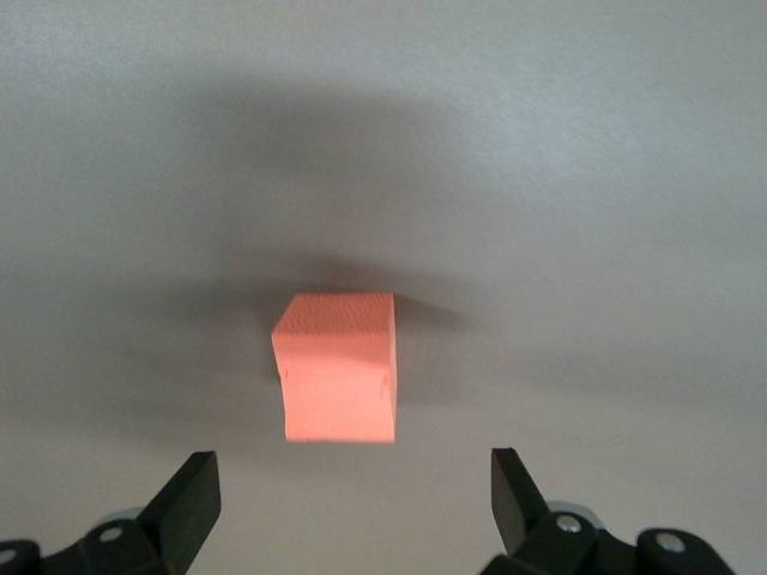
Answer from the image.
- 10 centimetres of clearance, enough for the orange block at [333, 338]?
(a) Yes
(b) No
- a
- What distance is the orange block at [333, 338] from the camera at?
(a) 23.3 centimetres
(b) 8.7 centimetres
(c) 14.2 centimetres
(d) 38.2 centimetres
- a
